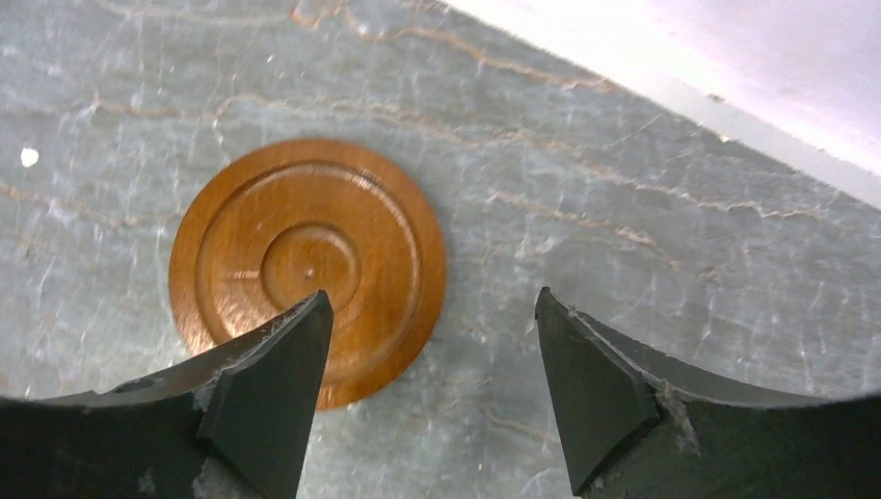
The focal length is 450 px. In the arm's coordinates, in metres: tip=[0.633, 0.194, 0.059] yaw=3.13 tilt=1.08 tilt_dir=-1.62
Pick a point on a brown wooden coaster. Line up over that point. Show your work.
Brown wooden coaster: at (310, 218)
Spot straight below the gripper: (428, 308)
Error right in the image ≈ -0.048 m
Error up in the image ≈ 0.035 m
Image right, in the arm's axes = (cos(yaw), sin(yaw)) = (cos(3.13), sin(3.13)) = (-1.000, 0.012)
Image up, in the arm's axes = (-sin(yaw), cos(yaw)) = (-0.012, -1.000)
Move = error right × image right + error up × image up = -0.048 × (-1.000, 0.012) + 0.035 × (-0.012, -1.000) = (0.048, -0.036) m
New position = tip + move = (0.633, 0.194) + (0.048, -0.036) = (0.681, 0.158) m
Distance to move = √(0.048² + (-0.036)²) = 0.060 m
Lined up to begin with (within 0.02 m)? 0.060 ≥ 0.02, so no
